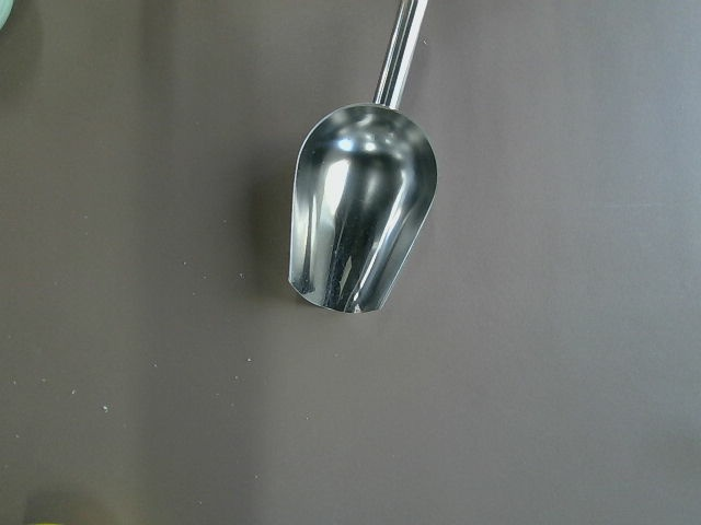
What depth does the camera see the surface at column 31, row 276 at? 37.9 cm.
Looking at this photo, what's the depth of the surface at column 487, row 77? 38.0 cm.
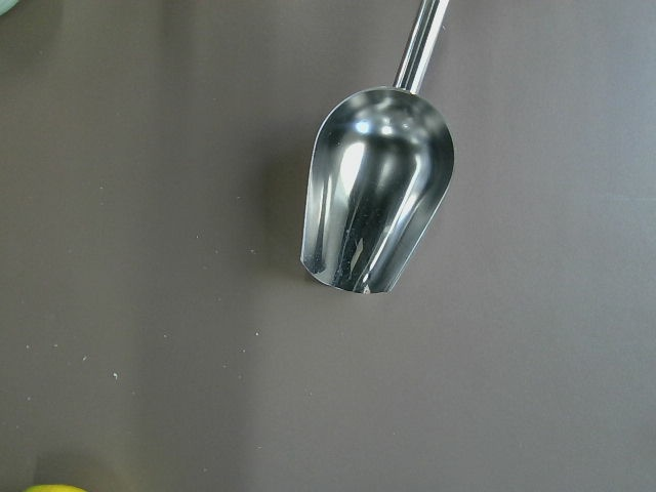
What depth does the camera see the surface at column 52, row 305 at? 36.1 cm.
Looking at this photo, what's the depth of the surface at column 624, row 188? 35.7 cm.
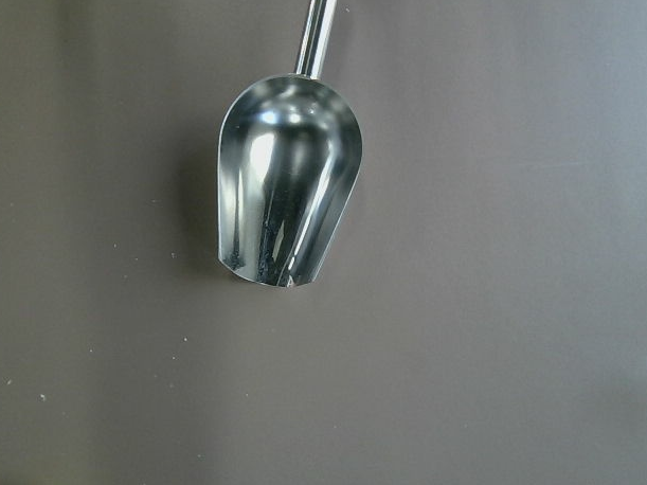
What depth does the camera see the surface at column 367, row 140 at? 36.3 cm.
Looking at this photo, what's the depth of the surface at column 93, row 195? 36.1 cm.
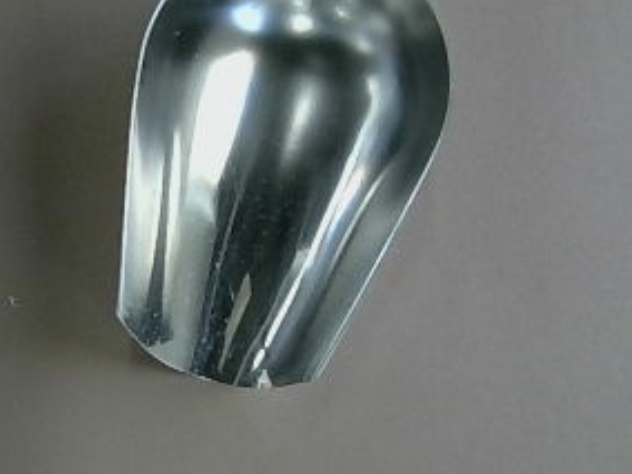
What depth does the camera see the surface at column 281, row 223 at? 33.2 cm.
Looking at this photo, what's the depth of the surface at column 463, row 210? 35.9 cm.
